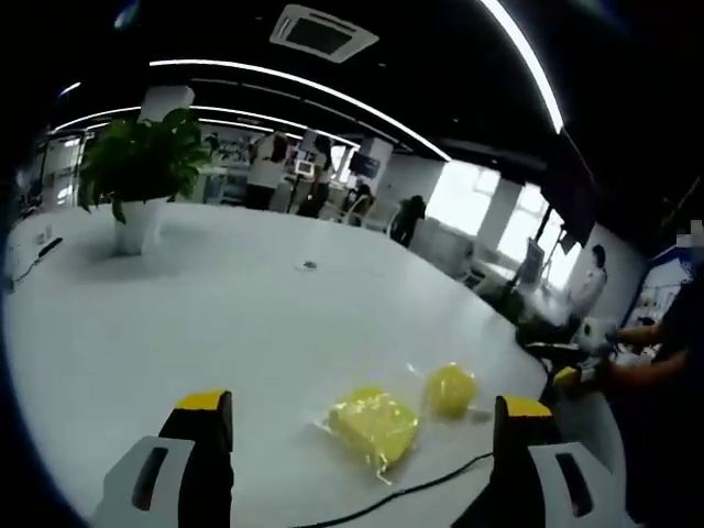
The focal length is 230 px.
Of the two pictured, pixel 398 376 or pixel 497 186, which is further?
pixel 497 186

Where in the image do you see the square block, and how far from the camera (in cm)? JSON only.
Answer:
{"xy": [374, 422], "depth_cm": 20.7}

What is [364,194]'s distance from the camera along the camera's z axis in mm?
3304

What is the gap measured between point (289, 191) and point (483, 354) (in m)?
3.16

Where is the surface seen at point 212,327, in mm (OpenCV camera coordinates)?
(-220, 57, 284)

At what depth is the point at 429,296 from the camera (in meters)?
0.70

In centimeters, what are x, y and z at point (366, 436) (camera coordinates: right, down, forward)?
(0.2, 14.1, 18.9)

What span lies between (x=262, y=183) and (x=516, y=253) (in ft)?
15.11

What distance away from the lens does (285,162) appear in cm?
233.6

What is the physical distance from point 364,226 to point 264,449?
121.36 inches

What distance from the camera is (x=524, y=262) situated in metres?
0.84

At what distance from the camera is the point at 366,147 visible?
5771 mm

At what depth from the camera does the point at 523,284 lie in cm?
87.0

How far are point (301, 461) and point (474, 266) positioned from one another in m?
2.52

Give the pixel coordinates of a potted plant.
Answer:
[132, 176]

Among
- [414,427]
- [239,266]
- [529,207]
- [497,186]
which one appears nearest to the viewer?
[414,427]

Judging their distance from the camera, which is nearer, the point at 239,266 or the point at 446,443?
the point at 446,443

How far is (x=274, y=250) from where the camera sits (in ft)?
1.99

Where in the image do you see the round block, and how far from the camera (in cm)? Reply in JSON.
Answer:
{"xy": [451, 388], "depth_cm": 29.2}

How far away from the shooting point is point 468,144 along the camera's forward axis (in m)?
3.71
